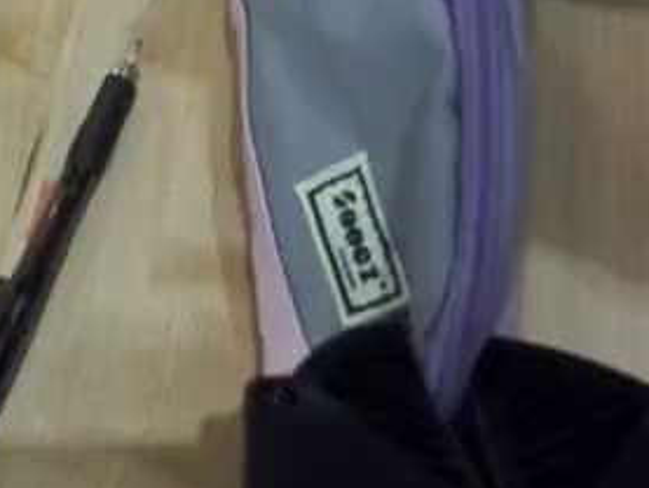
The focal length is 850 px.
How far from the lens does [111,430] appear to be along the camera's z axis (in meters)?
0.236

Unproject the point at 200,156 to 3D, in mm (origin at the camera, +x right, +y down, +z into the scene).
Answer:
(-40, -28, 272)

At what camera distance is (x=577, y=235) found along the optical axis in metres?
0.284

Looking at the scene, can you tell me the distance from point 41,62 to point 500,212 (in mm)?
166

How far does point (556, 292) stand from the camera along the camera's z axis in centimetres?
27.5

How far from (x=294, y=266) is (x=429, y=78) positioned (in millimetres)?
56

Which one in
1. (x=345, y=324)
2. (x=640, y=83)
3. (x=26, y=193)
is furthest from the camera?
(x=640, y=83)

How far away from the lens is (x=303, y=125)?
0.712ft

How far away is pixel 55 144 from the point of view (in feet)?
0.870

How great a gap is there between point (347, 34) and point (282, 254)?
56 mm

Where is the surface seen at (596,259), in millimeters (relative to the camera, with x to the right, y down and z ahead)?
(85, 5, 282)

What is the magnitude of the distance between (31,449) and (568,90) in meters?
0.210

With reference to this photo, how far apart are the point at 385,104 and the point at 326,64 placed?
20 millimetres

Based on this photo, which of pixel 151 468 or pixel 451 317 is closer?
pixel 451 317

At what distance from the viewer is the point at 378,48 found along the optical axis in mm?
205

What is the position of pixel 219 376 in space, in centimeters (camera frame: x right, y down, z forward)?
(-3.1, 3.9, 24.7)

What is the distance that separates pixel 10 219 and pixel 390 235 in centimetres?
12.2

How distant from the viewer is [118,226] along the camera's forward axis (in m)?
0.258

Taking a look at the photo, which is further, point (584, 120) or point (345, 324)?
point (584, 120)

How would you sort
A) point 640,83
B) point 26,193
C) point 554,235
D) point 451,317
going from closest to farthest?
point 451,317, point 26,193, point 554,235, point 640,83

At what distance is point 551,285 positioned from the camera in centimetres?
27.6

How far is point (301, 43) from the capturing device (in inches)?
8.57

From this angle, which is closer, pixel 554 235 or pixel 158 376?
pixel 158 376
